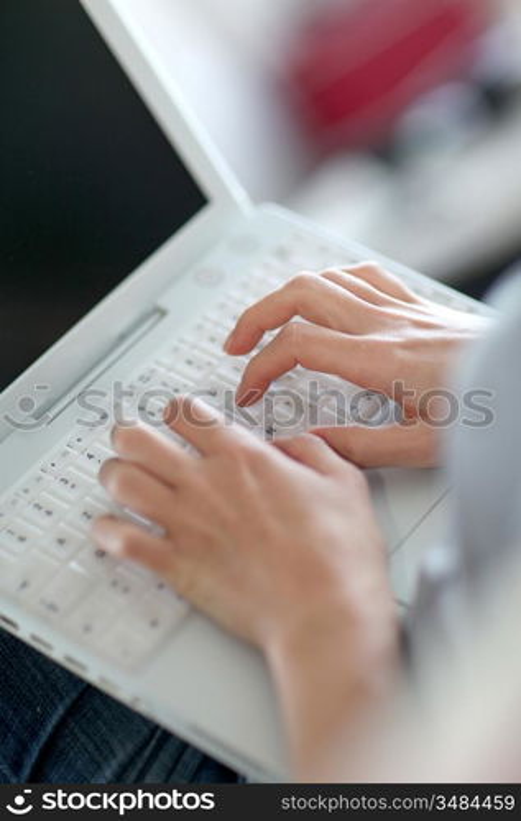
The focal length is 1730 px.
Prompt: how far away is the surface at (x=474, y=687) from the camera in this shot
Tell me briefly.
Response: Depth: 63 centimetres.

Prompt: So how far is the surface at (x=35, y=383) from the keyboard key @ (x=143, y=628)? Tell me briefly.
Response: roughly 16 centimetres

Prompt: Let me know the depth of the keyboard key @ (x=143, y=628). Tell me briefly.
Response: Maybe 72 centimetres.

